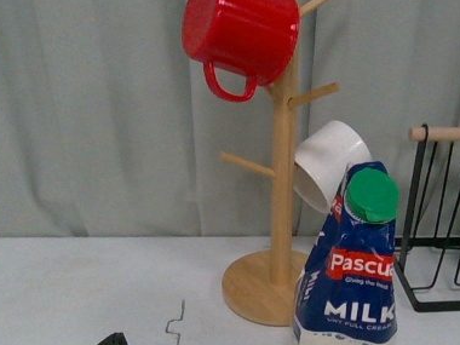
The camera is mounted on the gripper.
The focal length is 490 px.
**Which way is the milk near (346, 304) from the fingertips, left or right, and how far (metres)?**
right: 0.036 metres

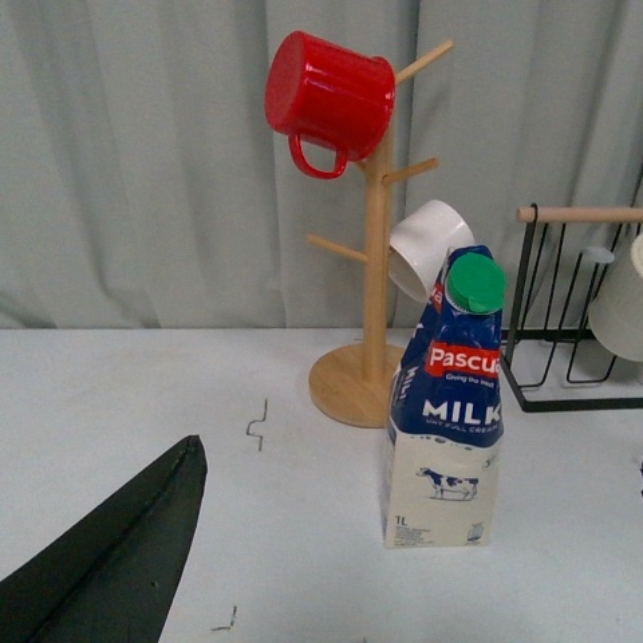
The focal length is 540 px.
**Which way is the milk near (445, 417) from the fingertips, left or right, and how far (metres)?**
right: 0.036 metres

